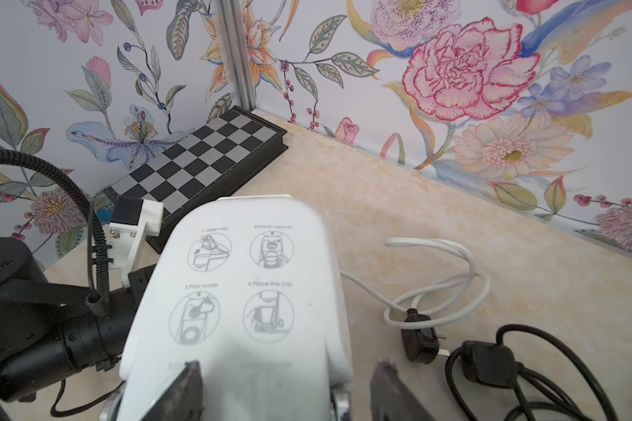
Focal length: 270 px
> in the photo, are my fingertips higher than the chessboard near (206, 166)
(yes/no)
No
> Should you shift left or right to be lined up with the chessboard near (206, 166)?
Left
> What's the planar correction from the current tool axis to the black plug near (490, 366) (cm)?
21 centimeters right, 15 centimeters down
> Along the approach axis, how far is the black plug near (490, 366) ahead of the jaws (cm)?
12 centimeters
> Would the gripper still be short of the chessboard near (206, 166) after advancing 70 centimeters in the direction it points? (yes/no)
No
